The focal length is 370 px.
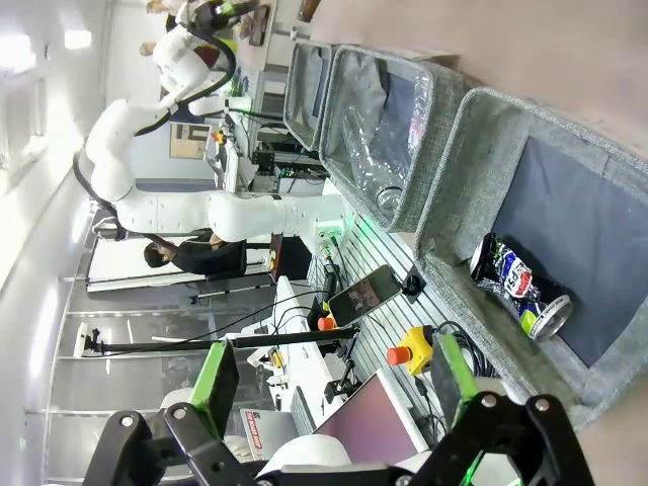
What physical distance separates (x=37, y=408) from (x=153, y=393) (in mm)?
1079

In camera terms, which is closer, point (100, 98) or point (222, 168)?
point (222, 168)

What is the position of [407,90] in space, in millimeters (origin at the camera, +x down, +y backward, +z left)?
(-265, -559, -138)

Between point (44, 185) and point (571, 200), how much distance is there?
384.0 cm

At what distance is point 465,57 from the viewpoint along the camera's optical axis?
43.6 cm

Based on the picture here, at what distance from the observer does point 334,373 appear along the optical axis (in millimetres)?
1034

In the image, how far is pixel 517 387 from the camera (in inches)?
11.28

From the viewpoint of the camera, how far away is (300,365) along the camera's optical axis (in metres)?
1.157

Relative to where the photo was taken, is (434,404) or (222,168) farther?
(222,168)

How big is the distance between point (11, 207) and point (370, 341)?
2936 millimetres

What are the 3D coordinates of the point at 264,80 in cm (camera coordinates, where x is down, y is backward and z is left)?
(-113.5, -225.0, 40.0)

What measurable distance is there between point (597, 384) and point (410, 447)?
525 mm

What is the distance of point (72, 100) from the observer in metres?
3.124

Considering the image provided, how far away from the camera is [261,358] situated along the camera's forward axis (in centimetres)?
151.8

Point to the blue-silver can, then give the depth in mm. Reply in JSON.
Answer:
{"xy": [519, 287], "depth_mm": 331}

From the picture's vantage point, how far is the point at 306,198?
1.073 meters

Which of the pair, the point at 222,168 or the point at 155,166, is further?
the point at 155,166

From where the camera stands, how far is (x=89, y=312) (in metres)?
3.182
